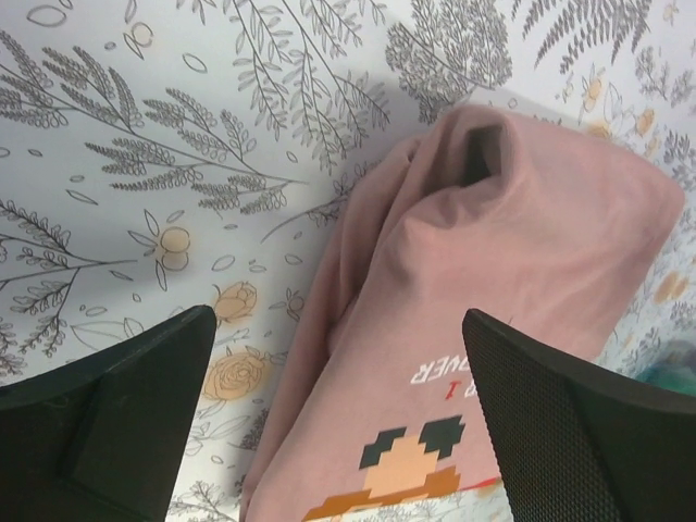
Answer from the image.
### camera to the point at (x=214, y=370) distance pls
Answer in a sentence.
The estimated depth of the point at (x=214, y=370) from the camera is 7.5 inches.

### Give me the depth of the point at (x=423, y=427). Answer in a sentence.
The point at (x=423, y=427) appears at a camera distance of 9.3 inches.

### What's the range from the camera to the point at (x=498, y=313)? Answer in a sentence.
The scene depth at the point at (x=498, y=313) is 8.8 inches.

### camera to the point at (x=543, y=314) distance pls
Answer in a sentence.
The point at (x=543, y=314) sits 10.2 inches from the camera.

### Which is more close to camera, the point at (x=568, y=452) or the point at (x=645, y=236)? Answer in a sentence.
In the comparison between the point at (x=568, y=452) and the point at (x=645, y=236), the closer to the camera is the point at (x=568, y=452).

